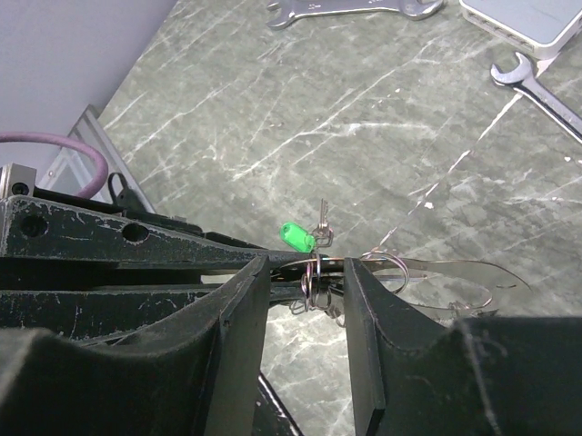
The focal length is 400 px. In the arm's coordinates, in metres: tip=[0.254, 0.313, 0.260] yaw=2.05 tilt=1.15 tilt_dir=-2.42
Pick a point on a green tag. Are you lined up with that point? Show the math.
Green tag: pixel (296, 238)
Going straight down, the gripper lands at: (443, 287)
Error right in the image ≈ -0.153 m
Error up in the image ≈ 0.055 m
Image right, in the arm's axes = (cos(yaw), sin(yaw)) = (cos(2.05), sin(2.05)) = (-0.461, 0.887)
Image up, in the arm's axes = (-sin(yaw), cos(yaw)) = (-0.887, -0.461)
Move = error right * image right + error up * image up = -0.153 * (-0.461, 0.887) + 0.055 * (-0.887, -0.461) = (0.022, -0.161) m
Target = tip + move = (0.254, 0.313) + (0.022, -0.161) = (0.276, 0.152) m
Distance to move = sqrt(0.022^2 + (-0.161)^2) = 0.162 m
Lined up (within 0.02 m)? 0.162 >= 0.02, so no
